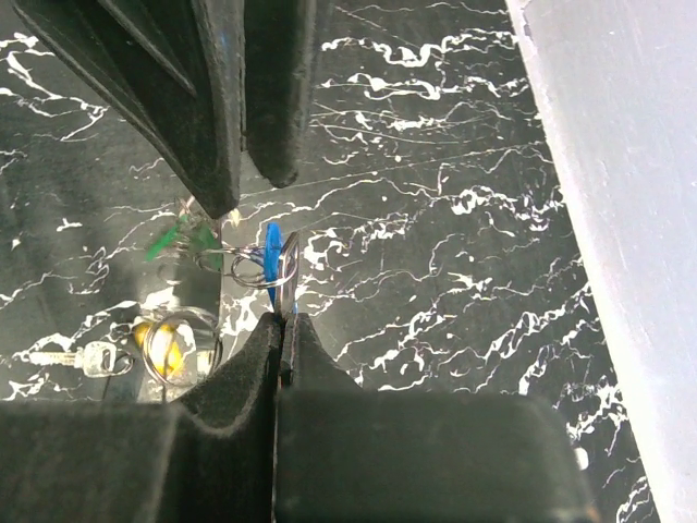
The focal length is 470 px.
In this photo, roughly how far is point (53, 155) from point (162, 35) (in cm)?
26.9

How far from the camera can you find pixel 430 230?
0.499 metres

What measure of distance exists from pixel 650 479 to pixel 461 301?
388 mm

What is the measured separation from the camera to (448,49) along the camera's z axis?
555mm

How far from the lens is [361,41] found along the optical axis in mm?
485

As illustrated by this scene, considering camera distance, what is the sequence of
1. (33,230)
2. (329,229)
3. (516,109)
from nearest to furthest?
(33,230), (329,229), (516,109)

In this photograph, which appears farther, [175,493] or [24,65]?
[24,65]

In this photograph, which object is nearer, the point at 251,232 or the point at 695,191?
the point at 251,232

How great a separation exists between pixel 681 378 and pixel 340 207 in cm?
47.8

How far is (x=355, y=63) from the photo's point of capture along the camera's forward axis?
0.478 metres

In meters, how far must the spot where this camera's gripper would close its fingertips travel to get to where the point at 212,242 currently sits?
0.239

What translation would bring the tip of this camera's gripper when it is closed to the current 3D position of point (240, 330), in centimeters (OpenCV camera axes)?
(-6.7, 3.6, 22.4)

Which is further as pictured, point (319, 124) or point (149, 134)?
point (319, 124)

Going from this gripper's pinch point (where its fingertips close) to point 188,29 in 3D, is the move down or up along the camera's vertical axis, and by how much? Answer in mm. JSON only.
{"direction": "up", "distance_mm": 71}

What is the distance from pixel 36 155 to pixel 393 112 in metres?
0.331

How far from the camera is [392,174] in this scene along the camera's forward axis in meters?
0.482

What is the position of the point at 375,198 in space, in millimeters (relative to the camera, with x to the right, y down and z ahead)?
(25, -61, 465)

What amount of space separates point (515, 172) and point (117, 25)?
542 millimetres

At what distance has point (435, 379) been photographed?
1.551ft

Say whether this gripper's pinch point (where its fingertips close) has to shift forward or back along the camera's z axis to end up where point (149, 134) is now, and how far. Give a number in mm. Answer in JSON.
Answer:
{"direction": "back", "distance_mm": 21}

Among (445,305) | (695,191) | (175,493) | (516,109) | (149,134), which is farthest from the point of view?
(516,109)

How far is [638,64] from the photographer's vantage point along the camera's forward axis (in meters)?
0.555

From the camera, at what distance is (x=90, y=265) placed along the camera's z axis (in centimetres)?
32.1

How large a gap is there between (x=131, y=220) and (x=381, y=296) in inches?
9.14

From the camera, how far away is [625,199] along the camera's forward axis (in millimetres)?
599

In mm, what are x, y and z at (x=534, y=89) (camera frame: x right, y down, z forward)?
(239, -222, 631)

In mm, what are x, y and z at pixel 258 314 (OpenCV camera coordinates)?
(-74, 44, 384)
